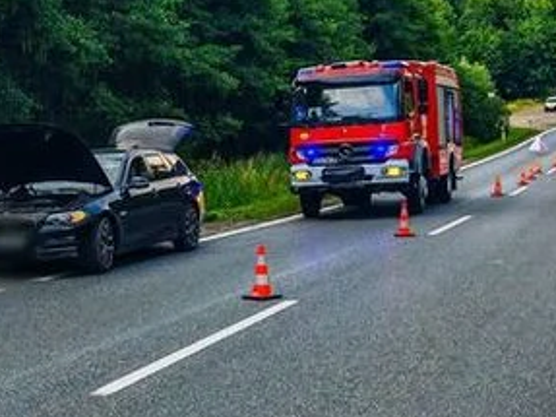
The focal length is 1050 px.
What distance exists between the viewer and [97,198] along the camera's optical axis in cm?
1370

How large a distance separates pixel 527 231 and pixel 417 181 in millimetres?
4021

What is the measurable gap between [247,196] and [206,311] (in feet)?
55.1

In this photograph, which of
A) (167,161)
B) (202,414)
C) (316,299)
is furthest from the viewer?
(167,161)

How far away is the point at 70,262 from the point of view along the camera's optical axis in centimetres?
1401

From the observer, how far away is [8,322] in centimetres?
963

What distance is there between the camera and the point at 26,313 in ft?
33.5

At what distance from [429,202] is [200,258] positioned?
12.5 metres

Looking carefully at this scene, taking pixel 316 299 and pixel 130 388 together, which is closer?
pixel 130 388

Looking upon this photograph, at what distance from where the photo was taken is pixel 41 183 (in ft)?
46.3

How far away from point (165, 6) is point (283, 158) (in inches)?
266

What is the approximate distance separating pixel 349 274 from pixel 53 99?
17694 mm

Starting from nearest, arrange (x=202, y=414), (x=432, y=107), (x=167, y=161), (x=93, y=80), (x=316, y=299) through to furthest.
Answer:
(x=202, y=414) → (x=316, y=299) → (x=167, y=161) → (x=432, y=107) → (x=93, y=80)

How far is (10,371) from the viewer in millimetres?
7499

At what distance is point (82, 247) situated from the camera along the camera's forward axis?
43.2 feet

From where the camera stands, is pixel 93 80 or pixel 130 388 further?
pixel 93 80

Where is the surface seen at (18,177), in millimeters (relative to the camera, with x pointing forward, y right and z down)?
(14140, -3565, -425)

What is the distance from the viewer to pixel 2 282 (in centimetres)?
1268

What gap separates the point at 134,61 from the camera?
32.1m

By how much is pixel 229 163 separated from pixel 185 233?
18432 mm

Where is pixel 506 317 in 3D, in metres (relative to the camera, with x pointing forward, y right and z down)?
(10.14, 2.11, 1.01)

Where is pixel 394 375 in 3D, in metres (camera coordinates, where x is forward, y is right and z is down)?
(7.59, 0.81, 1.18)
